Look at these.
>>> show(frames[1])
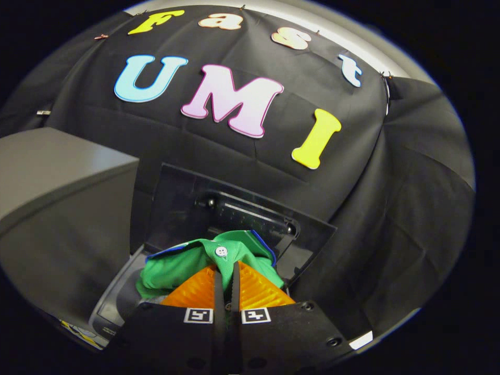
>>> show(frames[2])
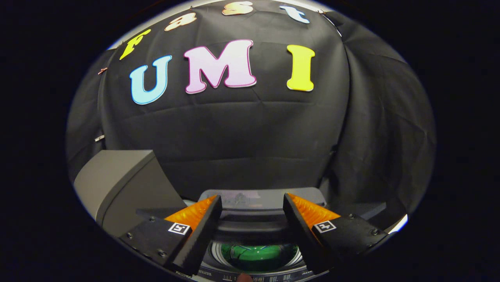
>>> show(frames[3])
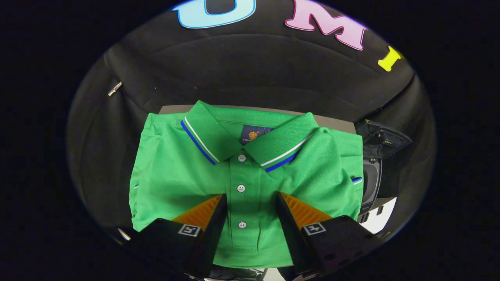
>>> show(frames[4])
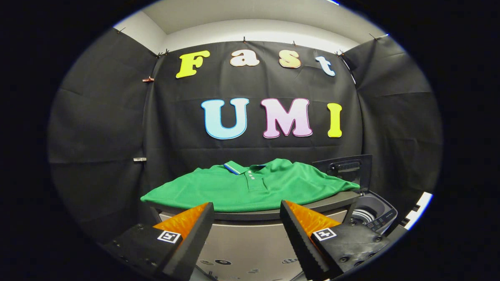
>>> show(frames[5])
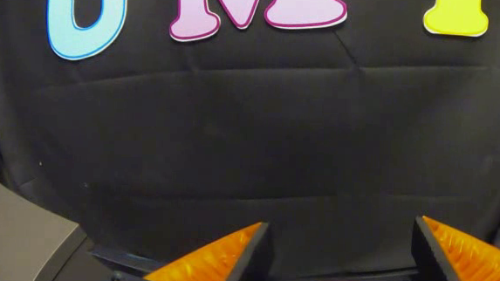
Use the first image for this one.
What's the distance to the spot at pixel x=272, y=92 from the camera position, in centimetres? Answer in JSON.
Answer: {"value_cm": 61.5}
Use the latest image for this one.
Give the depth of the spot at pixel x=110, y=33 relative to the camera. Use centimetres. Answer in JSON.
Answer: {"value_cm": 55.9}
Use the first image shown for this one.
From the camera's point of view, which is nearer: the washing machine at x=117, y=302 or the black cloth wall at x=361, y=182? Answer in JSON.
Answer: {"value": "washing machine"}
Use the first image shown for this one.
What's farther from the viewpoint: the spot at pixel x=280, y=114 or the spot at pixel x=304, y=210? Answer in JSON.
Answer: {"value": "spot at pixel x=304, y=210"}
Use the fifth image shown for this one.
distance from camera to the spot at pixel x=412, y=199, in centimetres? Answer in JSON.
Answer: {"value_cm": 58.3}
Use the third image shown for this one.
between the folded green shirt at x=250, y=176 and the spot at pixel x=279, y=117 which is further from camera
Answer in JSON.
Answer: {"value": "spot at pixel x=279, y=117"}
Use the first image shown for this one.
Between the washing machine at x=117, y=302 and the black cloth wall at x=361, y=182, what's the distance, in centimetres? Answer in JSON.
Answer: {"value_cm": 108.2}
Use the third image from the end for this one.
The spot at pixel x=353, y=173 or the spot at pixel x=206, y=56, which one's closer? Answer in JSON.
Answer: {"value": "spot at pixel x=353, y=173"}
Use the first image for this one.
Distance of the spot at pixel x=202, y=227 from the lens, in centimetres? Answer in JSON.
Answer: {"value_cm": 30.9}
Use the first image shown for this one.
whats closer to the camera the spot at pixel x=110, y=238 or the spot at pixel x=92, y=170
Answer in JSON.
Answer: {"value": "spot at pixel x=92, y=170"}
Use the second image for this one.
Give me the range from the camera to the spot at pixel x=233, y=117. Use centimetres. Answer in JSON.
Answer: {"value_cm": 59.7}
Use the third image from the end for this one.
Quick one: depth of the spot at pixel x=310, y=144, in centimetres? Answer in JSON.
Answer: {"value_cm": 14.0}
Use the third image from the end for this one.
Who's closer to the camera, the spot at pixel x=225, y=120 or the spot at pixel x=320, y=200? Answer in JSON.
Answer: {"value": "spot at pixel x=320, y=200"}
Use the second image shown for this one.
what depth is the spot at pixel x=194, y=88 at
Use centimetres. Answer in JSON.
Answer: {"value_cm": 51.3}
